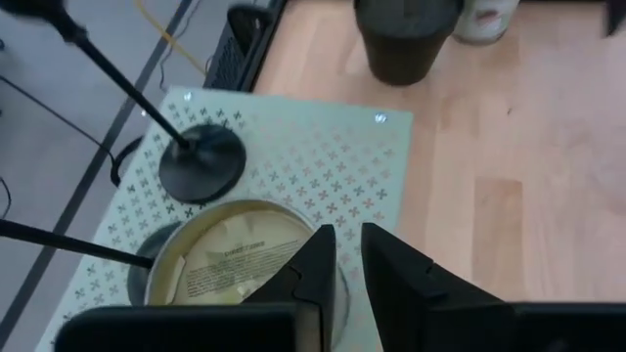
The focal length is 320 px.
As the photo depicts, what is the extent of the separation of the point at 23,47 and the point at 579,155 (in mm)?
2759

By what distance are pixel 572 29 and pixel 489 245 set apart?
324 millimetres

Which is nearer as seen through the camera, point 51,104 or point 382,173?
point 382,173

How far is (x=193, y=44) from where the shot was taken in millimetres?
1746

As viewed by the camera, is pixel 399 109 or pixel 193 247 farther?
pixel 399 109

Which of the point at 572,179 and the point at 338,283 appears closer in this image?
the point at 338,283

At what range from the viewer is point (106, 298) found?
0.213 m

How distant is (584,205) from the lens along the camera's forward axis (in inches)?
12.68

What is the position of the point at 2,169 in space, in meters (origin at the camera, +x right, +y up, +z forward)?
(-1.560, 0.046, 1.562)

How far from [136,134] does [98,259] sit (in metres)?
1.500

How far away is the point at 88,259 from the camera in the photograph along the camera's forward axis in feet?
0.749

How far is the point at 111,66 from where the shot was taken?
0.153 meters

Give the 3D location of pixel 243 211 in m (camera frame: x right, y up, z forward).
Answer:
(-0.032, -0.014, 0.140)

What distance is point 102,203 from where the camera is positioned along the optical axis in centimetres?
138.5

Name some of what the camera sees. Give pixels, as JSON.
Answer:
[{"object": "greenish jar", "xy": [240, 269]}]

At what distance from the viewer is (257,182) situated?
0.233 metres

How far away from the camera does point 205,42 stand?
5.695 ft

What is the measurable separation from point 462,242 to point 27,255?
5.695 feet
